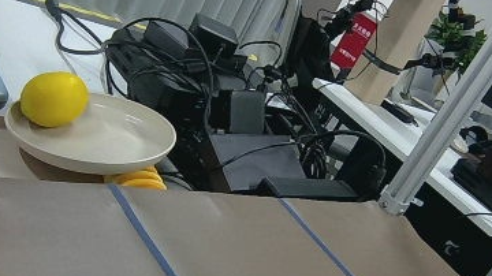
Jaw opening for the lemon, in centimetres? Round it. Side to side, the width of the lemon is about 8 centimetres.
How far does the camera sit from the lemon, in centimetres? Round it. The camera sees the lemon at a depth of 75 centimetres.
